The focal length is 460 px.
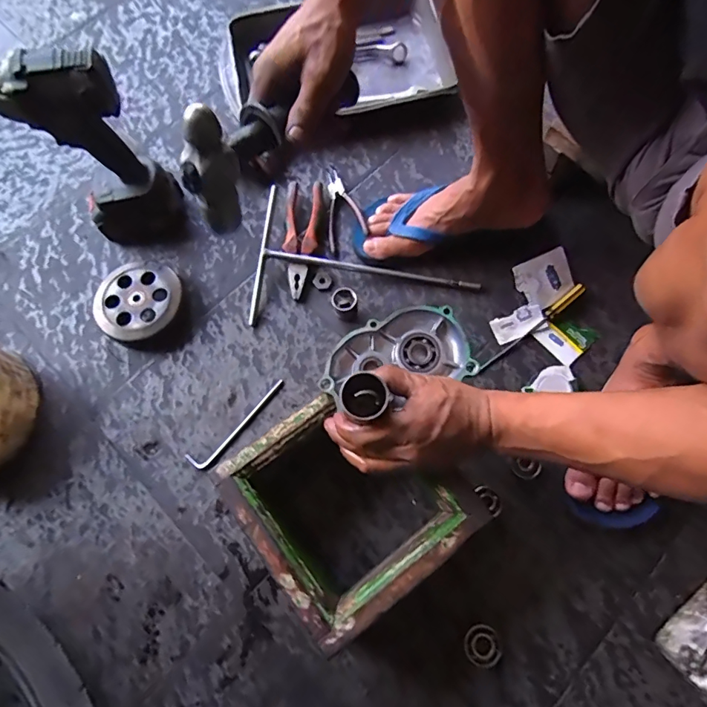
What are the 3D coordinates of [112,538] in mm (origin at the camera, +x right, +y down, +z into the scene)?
(-278, 213, 528)

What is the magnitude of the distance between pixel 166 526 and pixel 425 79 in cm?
75.5

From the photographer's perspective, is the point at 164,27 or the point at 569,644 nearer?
the point at 569,644

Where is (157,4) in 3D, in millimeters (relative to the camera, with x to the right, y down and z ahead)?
(-347, -620, 810)

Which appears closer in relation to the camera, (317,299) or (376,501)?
(376,501)

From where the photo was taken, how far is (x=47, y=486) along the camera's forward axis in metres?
0.548

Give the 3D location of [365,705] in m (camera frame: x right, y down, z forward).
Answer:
(0.013, 0.360, 0.466)

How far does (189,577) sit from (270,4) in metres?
0.905

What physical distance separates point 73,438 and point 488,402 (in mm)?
495

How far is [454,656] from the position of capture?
1.562 feet

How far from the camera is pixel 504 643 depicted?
1.578 feet

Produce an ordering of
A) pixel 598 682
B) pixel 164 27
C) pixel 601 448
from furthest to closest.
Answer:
pixel 164 27, pixel 598 682, pixel 601 448

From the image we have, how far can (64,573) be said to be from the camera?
1.689 feet

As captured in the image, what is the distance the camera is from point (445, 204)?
0.572 m

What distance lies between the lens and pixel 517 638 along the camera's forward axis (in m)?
0.484

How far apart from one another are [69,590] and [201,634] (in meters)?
0.158

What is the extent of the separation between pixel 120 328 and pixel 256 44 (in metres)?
0.520

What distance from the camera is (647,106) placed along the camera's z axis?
39.2 cm

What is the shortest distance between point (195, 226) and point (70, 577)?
46.9 centimetres

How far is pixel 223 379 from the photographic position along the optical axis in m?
0.586

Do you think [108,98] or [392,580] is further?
[108,98]

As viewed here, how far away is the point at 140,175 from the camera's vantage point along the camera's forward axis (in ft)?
1.991

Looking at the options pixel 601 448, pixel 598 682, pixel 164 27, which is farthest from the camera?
pixel 164 27
